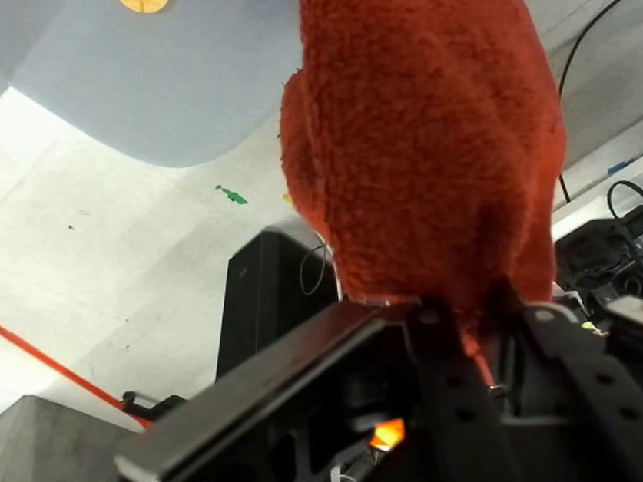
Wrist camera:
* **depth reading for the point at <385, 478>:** 9 centimetres
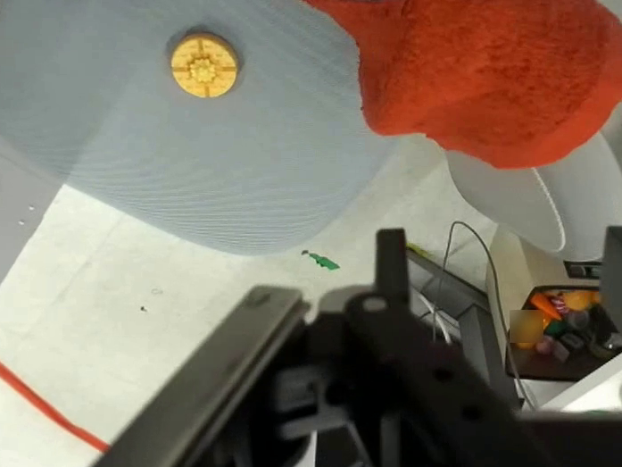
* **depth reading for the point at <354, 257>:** 154 centimetres
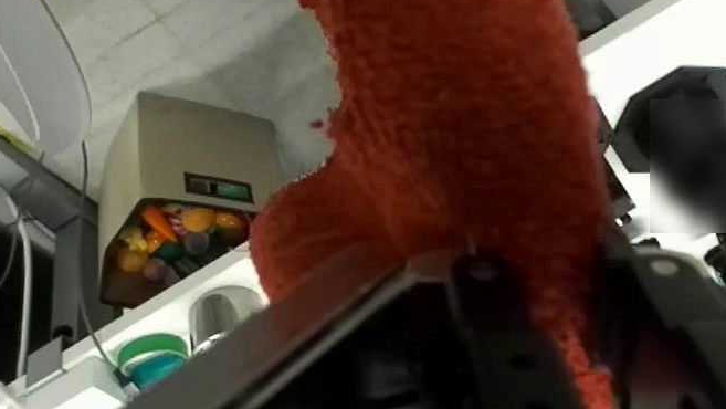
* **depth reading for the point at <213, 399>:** 10 centimetres
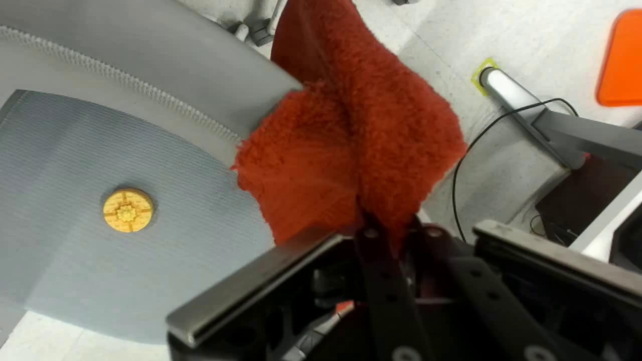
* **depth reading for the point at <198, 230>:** 65 centimetres
